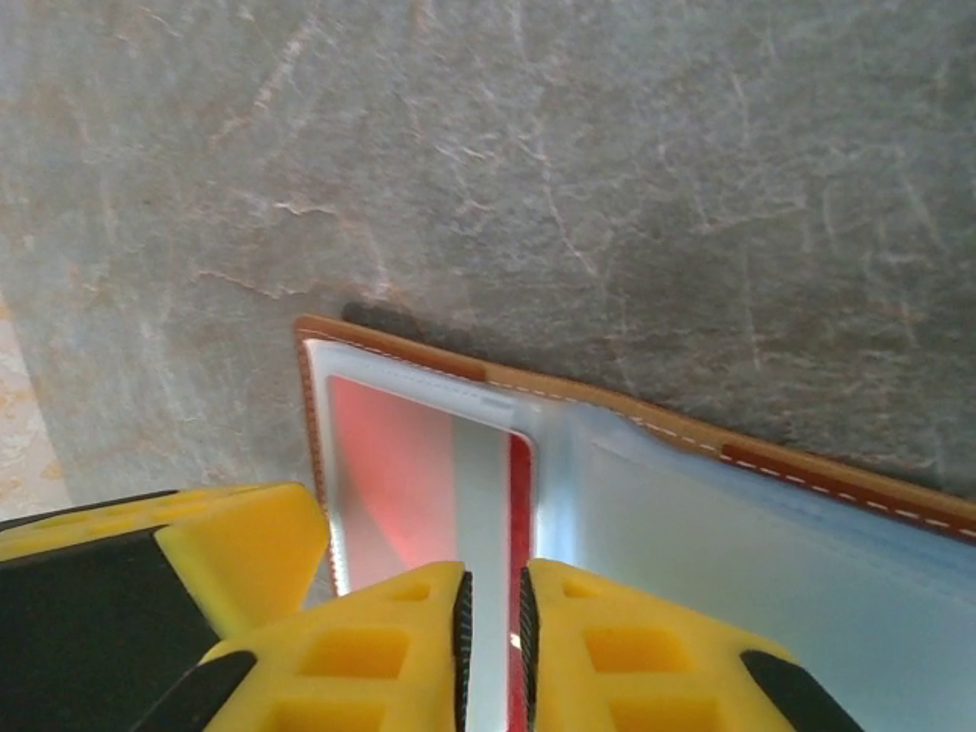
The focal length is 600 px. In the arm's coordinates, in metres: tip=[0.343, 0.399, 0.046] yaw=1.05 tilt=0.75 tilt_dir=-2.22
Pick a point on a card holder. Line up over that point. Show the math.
Card holder: pixel (865, 587)
Going straight down, the gripper lands at: (557, 538)
Error right in the picture ≈ 0.045 m
Error up in the picture ≈ 0.013 m, after correcting for the viewing angle (in raw pixels, the point is below the landing spot)
Picture right, in the arm's axes = (cos(yaw), sin(yaw)) = (cos(1.05), sin(1.05)) = (0.498, 0.867)
Picture up, in the arm's axes = (-sin(yaw), cos(yaw)) = (-0.867, 0.498)
Move = error right × picture right + error up × picture up = 0.045 × (0.498, 0.867) + 0.013 × (-0.867, 0.498) = (0.011, 0.045) m
Target = tip + move = (0.343, 0.399) + (0.011, 0.045) = (0.354, 0.444) m
Distance to move = √(0.011² + 0.045²) = 0.046 m
Lined up to begin with (within 0.02 m)? 0.046 ≥ 0.02, so no
